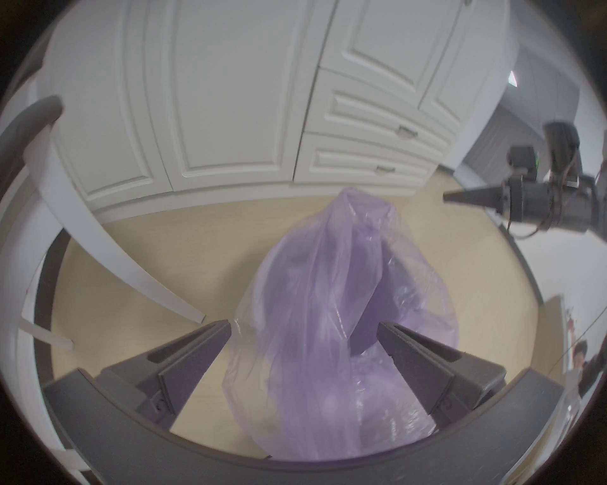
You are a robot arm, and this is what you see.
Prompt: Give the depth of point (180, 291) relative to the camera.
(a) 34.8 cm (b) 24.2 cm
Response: (a)

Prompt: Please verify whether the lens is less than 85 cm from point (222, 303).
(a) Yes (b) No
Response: (a)

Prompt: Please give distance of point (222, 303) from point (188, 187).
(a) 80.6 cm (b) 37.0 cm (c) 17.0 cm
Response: (b)

